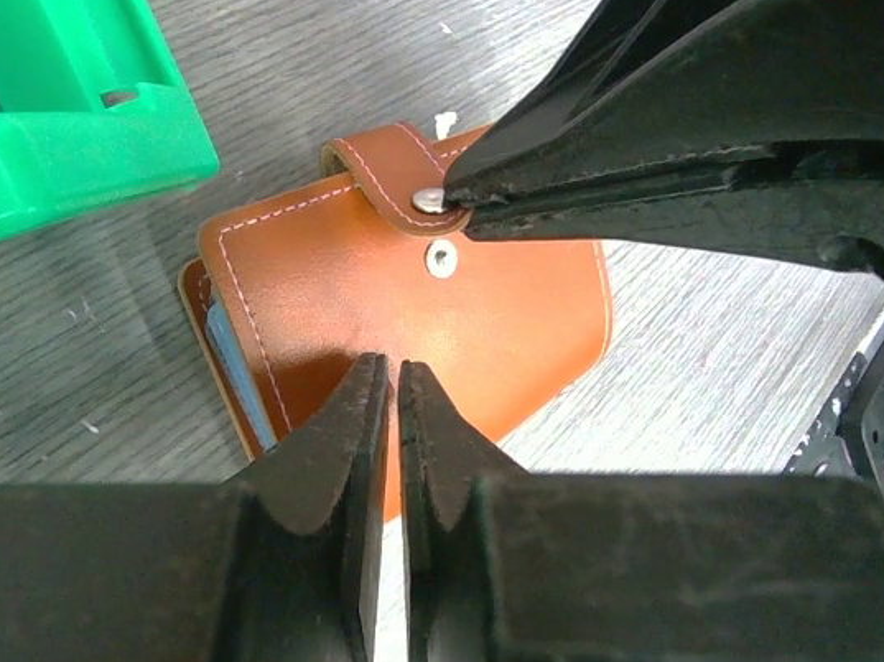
Which way, and how far, should the hand shift sideways to be centered on the card holder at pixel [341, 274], in centimetres? Round it. Left by 1 cm.
